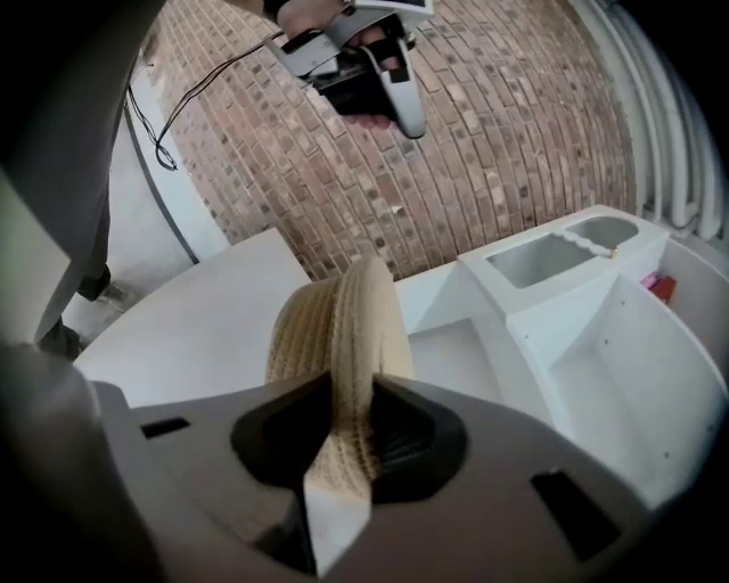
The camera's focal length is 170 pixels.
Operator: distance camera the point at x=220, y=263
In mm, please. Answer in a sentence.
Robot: Along the camera's viewing axis, the point at x=220, y=263 is 345 mm out.
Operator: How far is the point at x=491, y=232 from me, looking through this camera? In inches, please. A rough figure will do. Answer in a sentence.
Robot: Along the camera's viewing axis, the point at x=491, y=232 is 21 in out.
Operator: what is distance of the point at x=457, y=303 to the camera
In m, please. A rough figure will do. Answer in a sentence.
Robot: The camera is separated from the point at x=457, y=303 by 0.56 m.
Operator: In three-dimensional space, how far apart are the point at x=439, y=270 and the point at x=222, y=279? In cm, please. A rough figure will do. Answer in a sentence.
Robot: Taking depth into account, the point at x=439, y=270 and the point at x=222, y=279 are 60 cm apart.
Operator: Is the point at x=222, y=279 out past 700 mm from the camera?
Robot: No.
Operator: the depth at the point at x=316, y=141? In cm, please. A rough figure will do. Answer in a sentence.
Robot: Relative to the camera, the point at x=316, y=141 sits at a depth of 47 cm.
